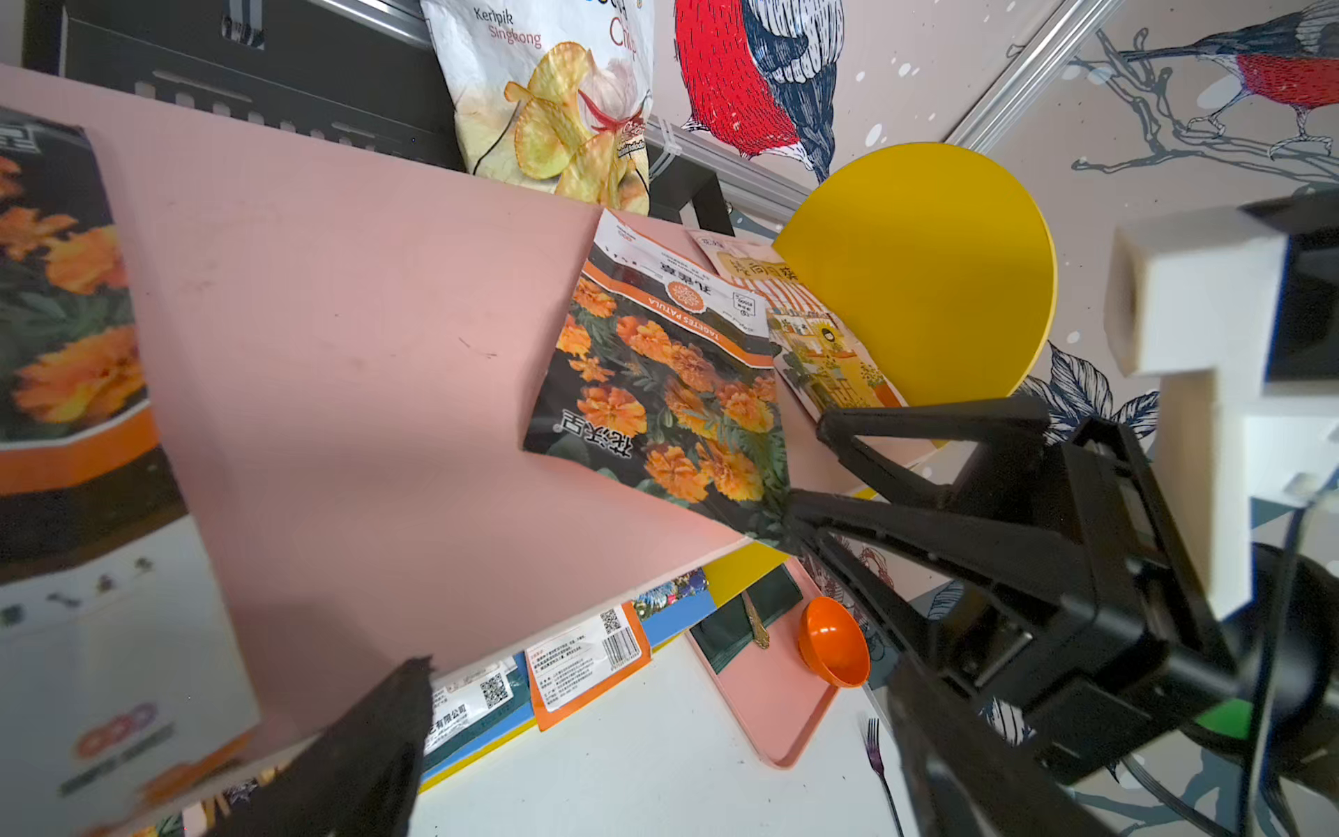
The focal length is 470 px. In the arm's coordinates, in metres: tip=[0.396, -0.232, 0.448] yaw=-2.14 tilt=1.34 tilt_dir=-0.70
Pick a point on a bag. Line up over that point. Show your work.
Bag: pixel (546, 65)
Where the gripper would land: (601, 718)
Gap right in the picture ≈ -0.083 m
Gap up in the picture ≈ 0.270 m
Picture right, in the arm's axes = (cos(yaw), sin(yaw)) = (cos(-2.14), sin(-2.14)) = (-0.539, -0.842)
Picture up, in the arm's axes = (-sin(yaw), cos(yaw)) = (0.842, -0.539)
Move = gap right × picture right + gap up × picture up = -0.083 × (-0.539, -0.842) + 0.270 × (0.842, -0.539) = (0.272, -0.076) m
New position = tip + move = (0.396, -0.232) + (0.272, -0.076) = (0.668, -0.308) m
Length of the move = √(0.272² + (-0.076)²) = 0.282 m
Lined up already (within 0.02 m)? 0.282 ≥ 0.02, so no
